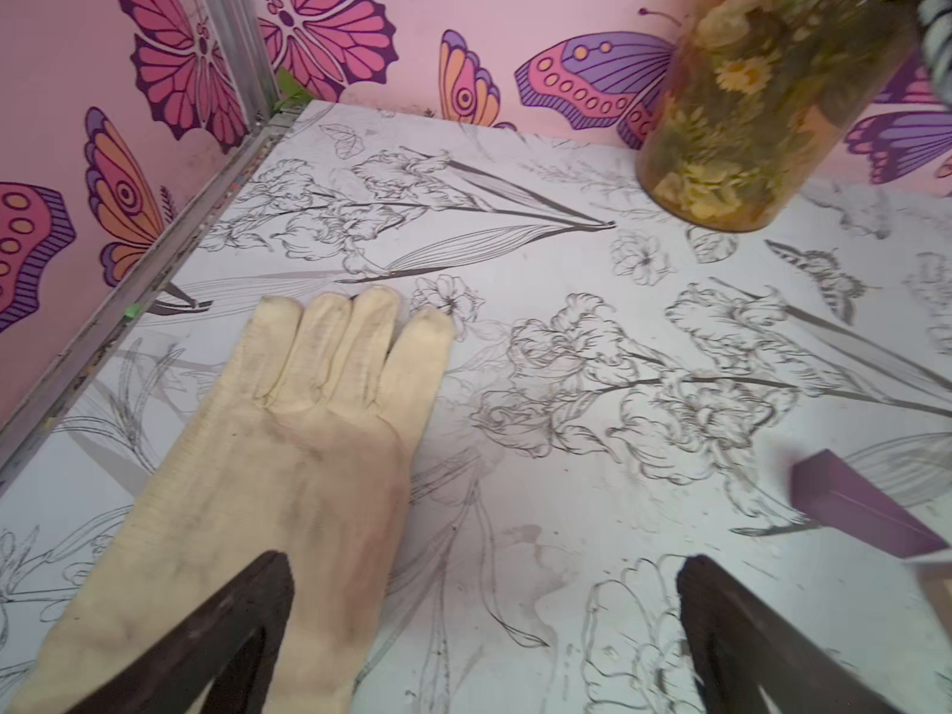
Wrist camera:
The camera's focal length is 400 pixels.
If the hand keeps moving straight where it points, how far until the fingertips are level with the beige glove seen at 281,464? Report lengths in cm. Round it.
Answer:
Approx. 11 centimetres.
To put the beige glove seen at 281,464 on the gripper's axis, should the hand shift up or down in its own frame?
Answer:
Down.
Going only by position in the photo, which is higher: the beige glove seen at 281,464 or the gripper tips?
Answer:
The beige glove seen at 281,464.
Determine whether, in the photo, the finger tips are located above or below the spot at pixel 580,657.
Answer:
Above.
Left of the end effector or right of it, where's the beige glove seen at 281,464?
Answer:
Left.
